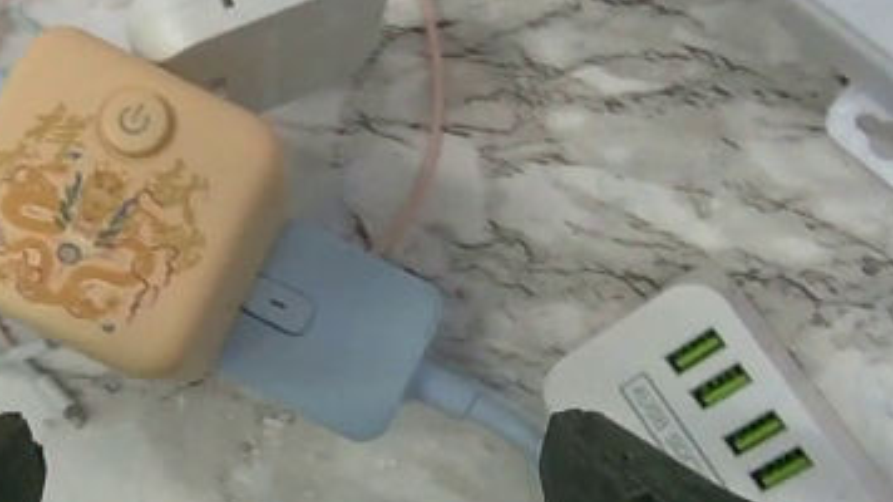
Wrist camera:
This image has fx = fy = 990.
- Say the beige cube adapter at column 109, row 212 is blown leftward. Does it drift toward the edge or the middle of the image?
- The edge.
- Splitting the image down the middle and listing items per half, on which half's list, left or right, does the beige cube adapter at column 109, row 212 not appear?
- Right.
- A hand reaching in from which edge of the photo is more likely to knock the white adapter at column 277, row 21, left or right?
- Left.
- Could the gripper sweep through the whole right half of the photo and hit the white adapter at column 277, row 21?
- No.
